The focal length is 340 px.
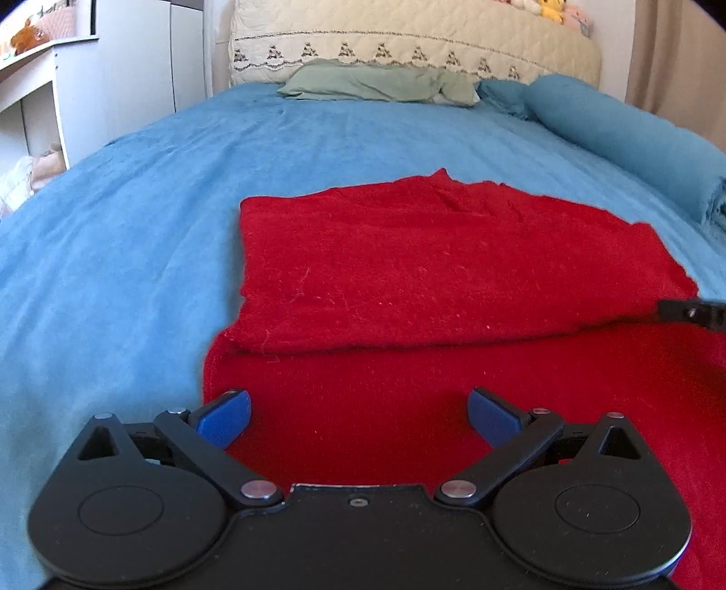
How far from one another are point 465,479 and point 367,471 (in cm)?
6.2

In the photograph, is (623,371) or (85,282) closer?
(623,371)

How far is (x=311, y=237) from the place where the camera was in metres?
0.222

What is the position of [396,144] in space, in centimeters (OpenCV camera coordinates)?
(5.7, -25.4, 45.8)

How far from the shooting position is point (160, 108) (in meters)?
0.928

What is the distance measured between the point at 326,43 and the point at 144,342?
4.955 ft

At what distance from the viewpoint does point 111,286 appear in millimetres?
178

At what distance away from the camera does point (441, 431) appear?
0.129 meters

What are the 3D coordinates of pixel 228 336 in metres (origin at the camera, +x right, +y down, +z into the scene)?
(-0.062, 0.011, 0.153)

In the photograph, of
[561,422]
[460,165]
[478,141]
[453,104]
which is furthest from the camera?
[453,104]

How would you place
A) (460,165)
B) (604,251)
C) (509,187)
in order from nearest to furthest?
(604,251)
(509,187)
(460,165)

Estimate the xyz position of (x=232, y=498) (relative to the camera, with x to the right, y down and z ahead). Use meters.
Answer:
(-0.025, 0.037, 0.057)

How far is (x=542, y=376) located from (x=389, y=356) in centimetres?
7.8

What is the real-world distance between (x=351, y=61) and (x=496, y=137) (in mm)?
944

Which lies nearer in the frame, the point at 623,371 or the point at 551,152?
the point at 623,371

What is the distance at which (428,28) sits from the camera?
1034 mm

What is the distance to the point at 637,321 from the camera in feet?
0.602

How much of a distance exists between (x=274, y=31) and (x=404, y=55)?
0.585 metres

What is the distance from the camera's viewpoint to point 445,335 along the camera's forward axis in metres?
0.162

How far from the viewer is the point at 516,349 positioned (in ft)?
0.530

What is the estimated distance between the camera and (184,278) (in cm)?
18.8

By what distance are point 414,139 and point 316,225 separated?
0.369 metres

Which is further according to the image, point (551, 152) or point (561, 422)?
point (551, 152)
